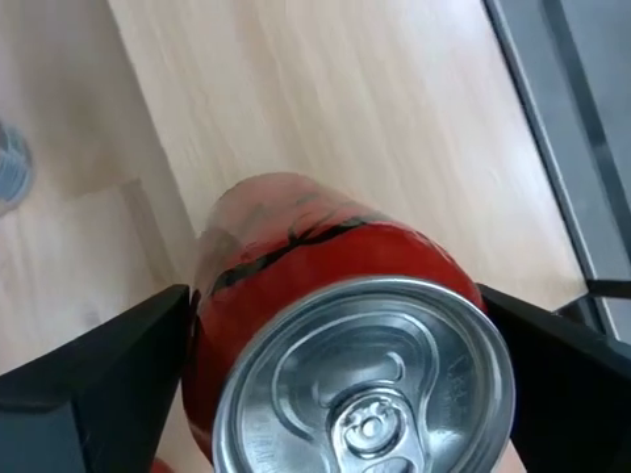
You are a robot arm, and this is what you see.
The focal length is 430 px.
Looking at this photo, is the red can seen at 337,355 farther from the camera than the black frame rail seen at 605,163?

No.

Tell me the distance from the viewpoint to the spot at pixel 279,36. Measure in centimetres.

It's about 21 cm away.

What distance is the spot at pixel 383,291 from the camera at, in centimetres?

The depth is 7 cm.

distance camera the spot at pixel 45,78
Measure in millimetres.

Roughly 220 mm from the viewpoint.

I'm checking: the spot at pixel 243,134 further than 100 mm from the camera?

Yes.

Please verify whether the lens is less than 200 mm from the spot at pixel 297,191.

Yes.

